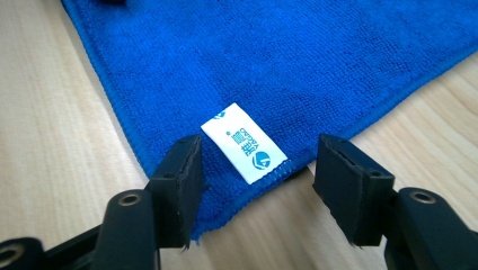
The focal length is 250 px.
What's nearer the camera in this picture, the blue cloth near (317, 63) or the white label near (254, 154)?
the white label
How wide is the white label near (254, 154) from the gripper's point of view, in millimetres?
roughly 17 mm
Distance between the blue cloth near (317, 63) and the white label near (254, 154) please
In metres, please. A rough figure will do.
roughly 0.06 m
